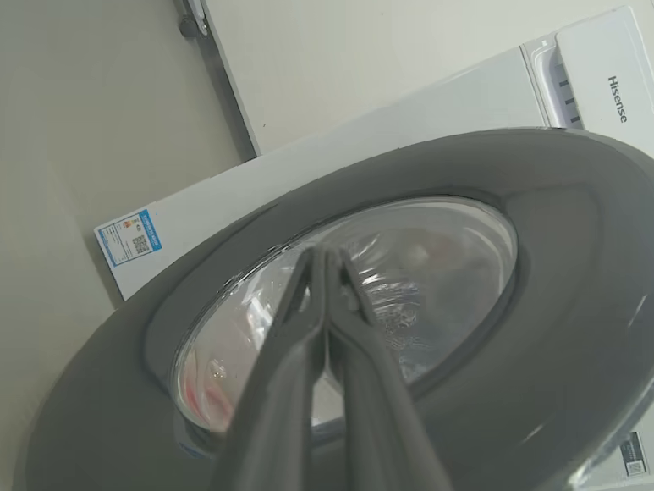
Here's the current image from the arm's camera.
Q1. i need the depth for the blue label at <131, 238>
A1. 0.638 m

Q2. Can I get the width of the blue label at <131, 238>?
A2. 0.064 m

